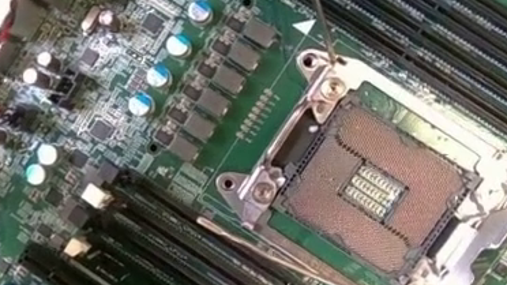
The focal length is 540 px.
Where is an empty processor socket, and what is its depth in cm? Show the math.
Position in the image: (379, 182)
Edge pixels: (310, 147), (439, 234)
Size in the image = √((439 − 310)² + (234 − 147)²) = 156 px
True size ≈ 5.8 cm
Depth = focal length × true size ÷ size in the image = 540 × 5.8 ÷ 156 = 20.1 cm
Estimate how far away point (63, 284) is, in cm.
21.0
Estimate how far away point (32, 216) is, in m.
0.220
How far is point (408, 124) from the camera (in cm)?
20.1
